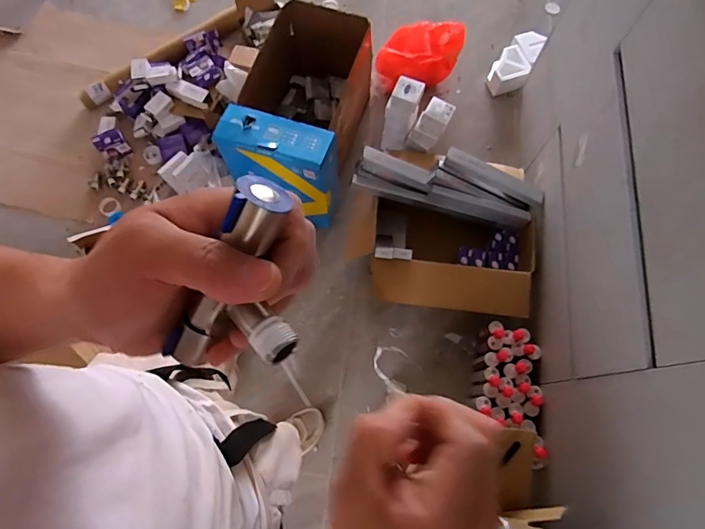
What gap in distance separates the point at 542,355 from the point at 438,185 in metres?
0.60

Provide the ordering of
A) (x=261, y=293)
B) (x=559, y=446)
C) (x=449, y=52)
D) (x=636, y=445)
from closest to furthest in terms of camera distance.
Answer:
(x=261, y=293)
(x=636, y=445)
(x=559, y=446)
(x=449, y=52)

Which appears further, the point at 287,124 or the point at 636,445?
the point at 287,124

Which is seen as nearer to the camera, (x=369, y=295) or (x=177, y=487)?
(x=177, y=487)

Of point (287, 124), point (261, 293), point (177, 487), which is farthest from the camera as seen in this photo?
point (287, 124)

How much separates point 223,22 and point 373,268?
133.1 centimetres

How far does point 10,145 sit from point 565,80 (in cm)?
188.2

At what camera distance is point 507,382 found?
1.27 meters

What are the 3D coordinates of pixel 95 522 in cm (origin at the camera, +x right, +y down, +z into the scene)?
(-15.0, 15.0, 25.3)

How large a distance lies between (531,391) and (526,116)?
95.2 centimetres

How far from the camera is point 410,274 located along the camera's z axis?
52.92 inches

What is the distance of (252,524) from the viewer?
48.1 centimetres

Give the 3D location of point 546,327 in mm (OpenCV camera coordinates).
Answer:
(561, 184, 1254)

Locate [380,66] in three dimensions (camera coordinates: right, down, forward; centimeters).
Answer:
(11.2, -79.6, 173.9)

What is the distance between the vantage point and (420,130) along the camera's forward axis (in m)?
1.53

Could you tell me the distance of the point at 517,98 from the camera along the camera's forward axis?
1.85 metres

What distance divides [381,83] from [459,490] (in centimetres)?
176.5

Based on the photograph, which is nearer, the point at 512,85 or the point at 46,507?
the point at 46,507

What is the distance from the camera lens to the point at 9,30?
1878mm

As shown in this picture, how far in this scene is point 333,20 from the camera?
153.2 cm

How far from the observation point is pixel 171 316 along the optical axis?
0.772ft

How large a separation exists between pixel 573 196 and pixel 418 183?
453 mm

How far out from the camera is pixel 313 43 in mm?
1612
